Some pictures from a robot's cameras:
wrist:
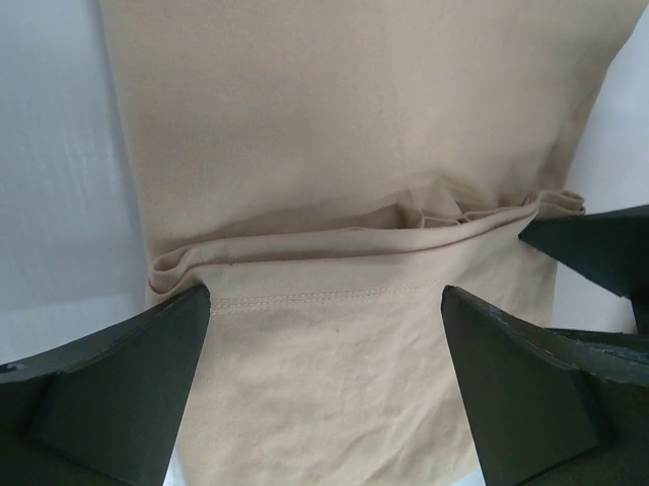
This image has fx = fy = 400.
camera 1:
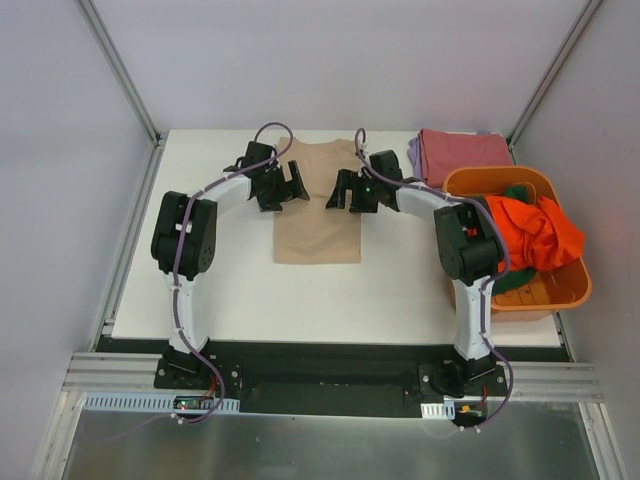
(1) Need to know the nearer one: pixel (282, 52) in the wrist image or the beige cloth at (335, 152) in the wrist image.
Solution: Pixel (282, 52) in the wrist image.
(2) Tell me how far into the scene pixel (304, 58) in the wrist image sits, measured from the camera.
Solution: 134 millimeters.
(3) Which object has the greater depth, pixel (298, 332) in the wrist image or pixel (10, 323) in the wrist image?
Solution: Pixel (298, 332) in the wrist image.
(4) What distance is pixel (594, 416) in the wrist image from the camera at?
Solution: 64 millimeters.
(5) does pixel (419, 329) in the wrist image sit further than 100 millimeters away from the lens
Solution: Yes.
